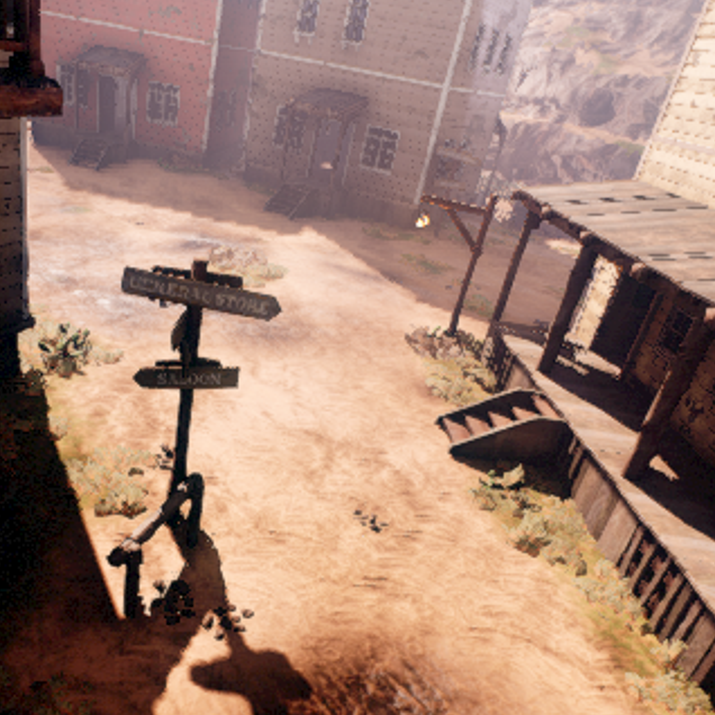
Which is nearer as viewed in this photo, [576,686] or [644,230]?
[576,686]

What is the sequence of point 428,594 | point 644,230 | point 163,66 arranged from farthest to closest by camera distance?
point 163,66, point 644,230, point 428,594

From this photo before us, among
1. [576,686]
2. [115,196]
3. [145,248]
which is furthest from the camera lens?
[115,196]

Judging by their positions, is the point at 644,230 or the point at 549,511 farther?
the point at 644,230

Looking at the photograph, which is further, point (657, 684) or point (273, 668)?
point (657, 684)

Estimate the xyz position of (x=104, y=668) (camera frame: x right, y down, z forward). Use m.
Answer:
(-2.46, 3.03, 6.34)

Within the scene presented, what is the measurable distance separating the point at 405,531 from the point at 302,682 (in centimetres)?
346

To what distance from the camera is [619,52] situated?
53761 mm

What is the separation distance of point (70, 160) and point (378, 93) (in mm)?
12306

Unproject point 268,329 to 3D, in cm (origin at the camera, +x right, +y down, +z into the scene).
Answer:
(-208, -53, 1660)

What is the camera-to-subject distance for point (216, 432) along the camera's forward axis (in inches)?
451

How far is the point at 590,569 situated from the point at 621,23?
176 feet

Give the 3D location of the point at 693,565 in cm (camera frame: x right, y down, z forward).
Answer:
(394, 254, 885)

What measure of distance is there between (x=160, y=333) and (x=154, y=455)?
17.4ft

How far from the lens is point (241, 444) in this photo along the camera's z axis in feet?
37.1

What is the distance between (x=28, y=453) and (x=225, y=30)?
27.3 metres

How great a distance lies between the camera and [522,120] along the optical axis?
1894 inches

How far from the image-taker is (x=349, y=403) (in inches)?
540

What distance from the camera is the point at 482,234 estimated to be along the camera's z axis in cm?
1779

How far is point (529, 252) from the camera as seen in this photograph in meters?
31.0

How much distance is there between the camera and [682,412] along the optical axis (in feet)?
42.6

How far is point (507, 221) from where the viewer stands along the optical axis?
35.3 m

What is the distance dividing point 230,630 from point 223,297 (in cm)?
359
